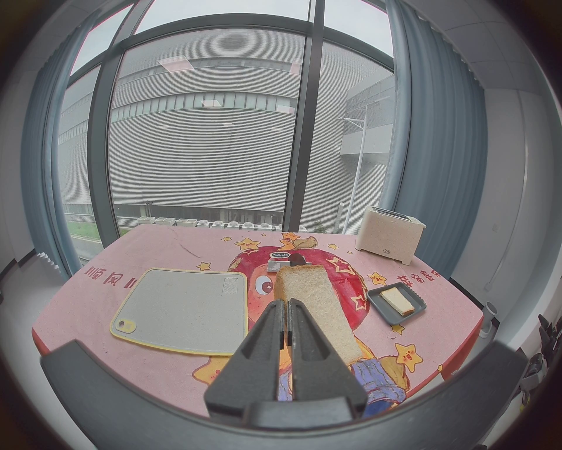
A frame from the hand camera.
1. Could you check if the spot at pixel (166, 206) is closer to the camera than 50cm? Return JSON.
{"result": false}
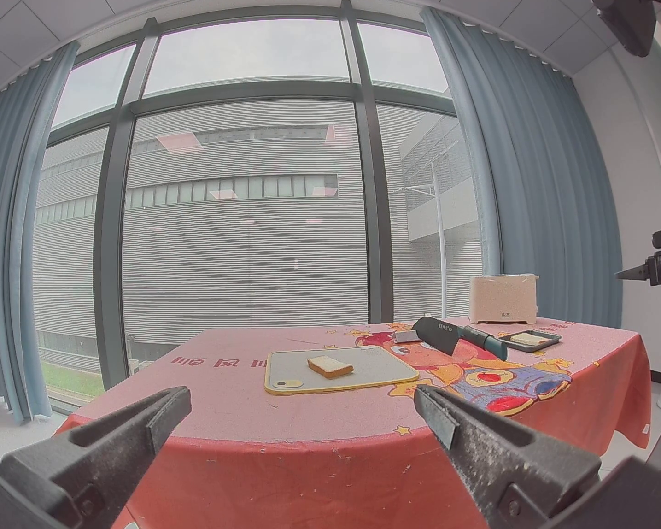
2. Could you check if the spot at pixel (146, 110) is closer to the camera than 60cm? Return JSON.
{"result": false}
